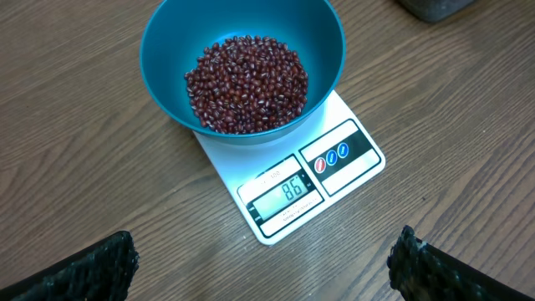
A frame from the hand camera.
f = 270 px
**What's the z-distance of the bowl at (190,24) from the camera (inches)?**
10.4 inches from the camera.

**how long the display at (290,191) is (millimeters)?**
Somewhere around 53 millimeters.

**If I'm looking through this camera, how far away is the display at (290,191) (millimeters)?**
It's 265 millimeters away.

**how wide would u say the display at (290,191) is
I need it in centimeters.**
That'd be about 2.1 centimeters.

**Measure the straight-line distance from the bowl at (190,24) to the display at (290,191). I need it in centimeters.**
That's roughly 19.0 centimeters.

